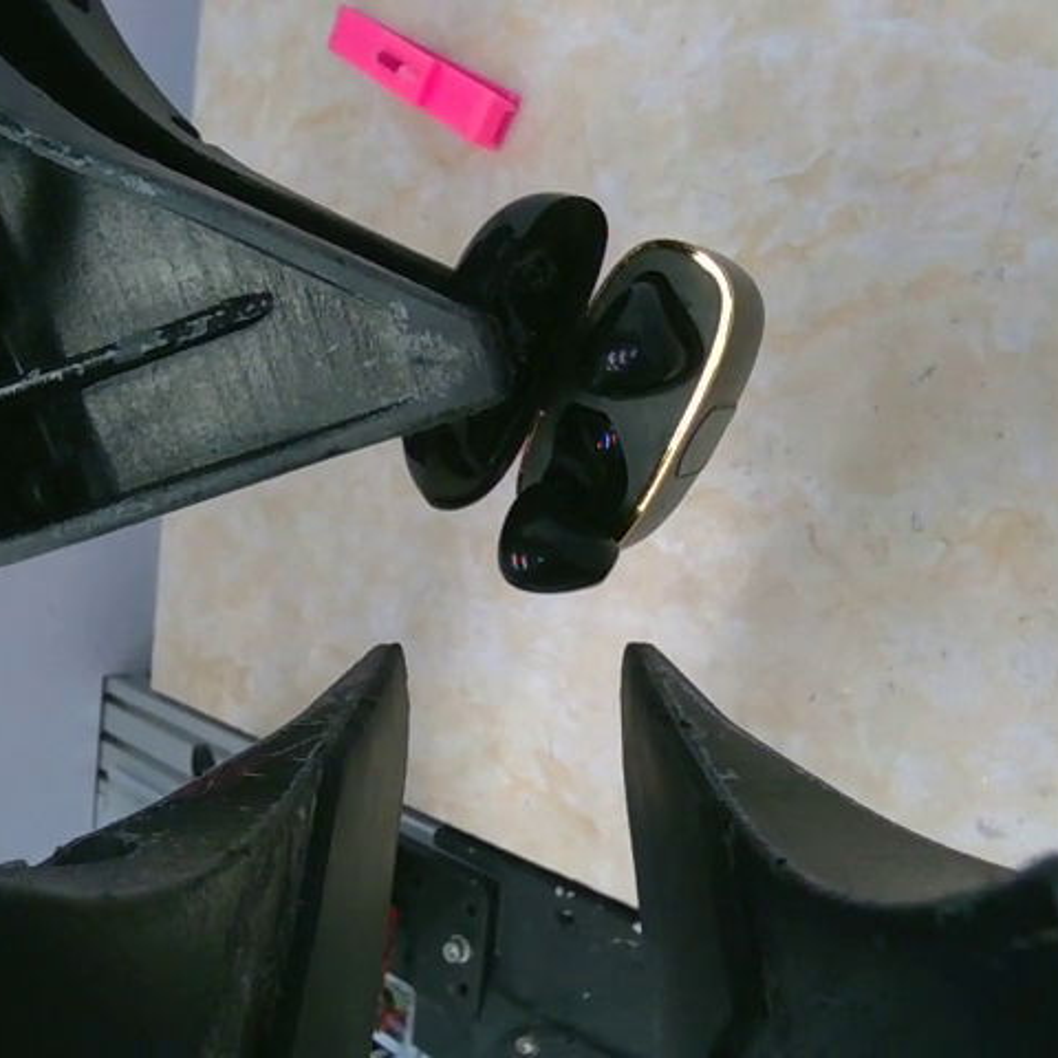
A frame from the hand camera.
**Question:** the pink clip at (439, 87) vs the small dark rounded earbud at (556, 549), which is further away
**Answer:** the pink clip

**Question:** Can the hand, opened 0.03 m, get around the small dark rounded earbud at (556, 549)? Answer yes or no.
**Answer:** yes

